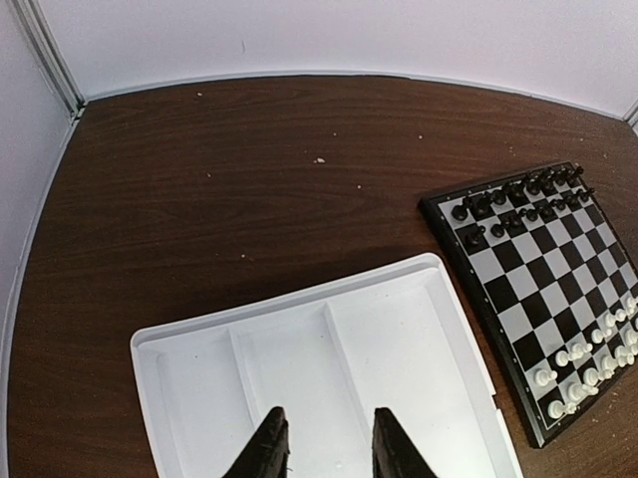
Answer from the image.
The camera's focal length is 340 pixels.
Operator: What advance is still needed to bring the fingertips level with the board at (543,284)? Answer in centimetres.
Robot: Around 20.3 centimetres forward.
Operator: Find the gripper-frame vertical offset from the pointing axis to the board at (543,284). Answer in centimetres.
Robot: The up/down offset of the board at (543,284) from the tool axis, in the gripper's frame, is 7.4 centimetres down.
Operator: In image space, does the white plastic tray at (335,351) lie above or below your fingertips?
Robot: In the photo, the white plastic tray at (335,351) is above the fingertips.
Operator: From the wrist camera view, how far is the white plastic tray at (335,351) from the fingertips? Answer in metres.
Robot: approx 0.188 metres
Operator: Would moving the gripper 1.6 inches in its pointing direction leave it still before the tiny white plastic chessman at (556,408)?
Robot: yes
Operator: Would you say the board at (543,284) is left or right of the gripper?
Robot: Confirmed: right.
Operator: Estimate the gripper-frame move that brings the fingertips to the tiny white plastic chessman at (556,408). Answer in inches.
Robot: The gripper should go 8.4 inches right, 5.9 inches down and 3.8 inches forward.
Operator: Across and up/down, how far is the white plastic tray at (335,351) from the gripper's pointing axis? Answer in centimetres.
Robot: Aligning the claw with the white plastic tray at (335,351) in gripper coordinates takes 0.3 centimetres right and 10.7 centimetres down.
